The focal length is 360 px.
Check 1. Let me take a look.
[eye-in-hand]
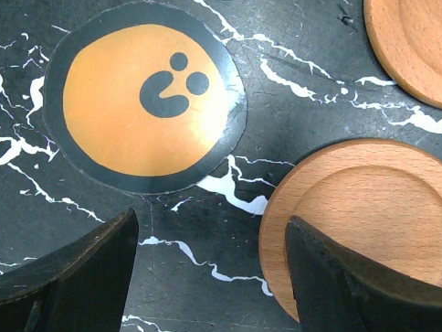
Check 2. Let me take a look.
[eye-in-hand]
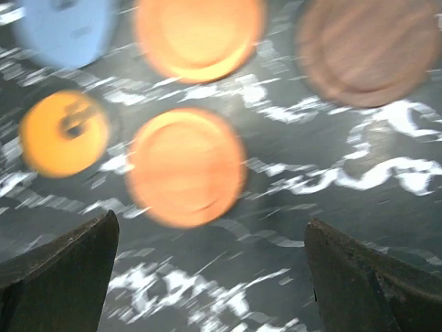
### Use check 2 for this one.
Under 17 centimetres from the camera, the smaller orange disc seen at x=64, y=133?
no

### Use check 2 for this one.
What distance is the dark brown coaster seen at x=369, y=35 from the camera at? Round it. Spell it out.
twenty-four centimetres

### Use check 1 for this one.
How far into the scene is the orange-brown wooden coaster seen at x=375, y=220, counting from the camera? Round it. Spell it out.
fifteen centimetres

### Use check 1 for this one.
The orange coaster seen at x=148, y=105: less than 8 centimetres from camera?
no

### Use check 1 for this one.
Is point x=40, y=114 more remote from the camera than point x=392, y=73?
yes

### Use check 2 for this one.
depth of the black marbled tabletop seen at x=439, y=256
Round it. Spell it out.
twenty-five centimetres

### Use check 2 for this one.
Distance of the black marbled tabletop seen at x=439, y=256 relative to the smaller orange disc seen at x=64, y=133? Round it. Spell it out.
thirty centimetres

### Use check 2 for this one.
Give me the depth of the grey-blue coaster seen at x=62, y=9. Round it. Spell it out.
twenty-seven centimetres

